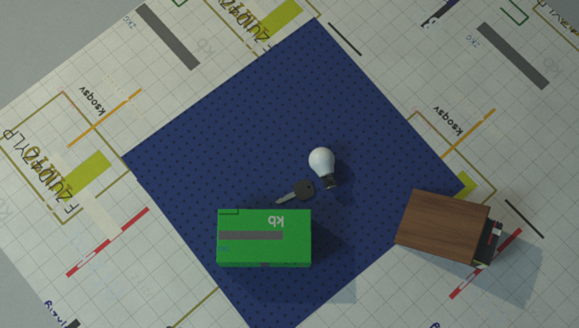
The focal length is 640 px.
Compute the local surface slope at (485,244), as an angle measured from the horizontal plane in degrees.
0 deg
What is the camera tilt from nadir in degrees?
15 deg
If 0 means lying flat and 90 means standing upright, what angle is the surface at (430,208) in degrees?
30 deg
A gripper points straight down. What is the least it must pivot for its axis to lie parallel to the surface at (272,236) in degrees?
90 deg
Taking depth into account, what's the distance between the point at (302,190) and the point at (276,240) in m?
0.085 metres
